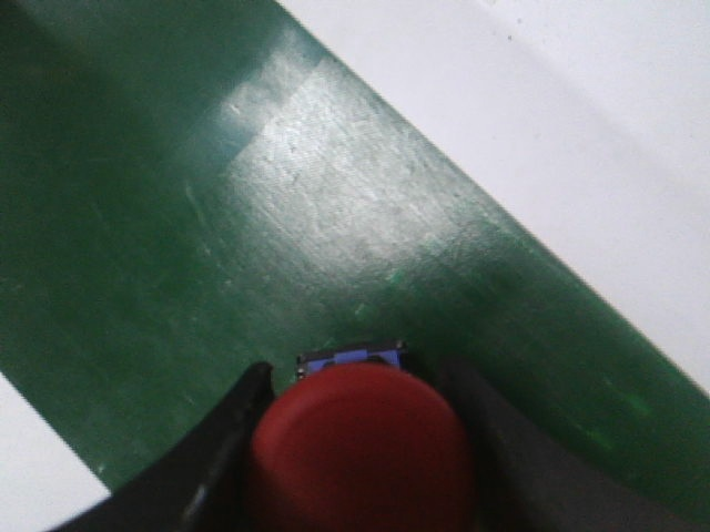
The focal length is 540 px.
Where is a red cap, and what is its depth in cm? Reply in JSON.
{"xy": [366, 444], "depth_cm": 8.4}
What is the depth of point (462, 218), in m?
0.16
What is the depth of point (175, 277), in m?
0.17
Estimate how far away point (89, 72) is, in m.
0.18
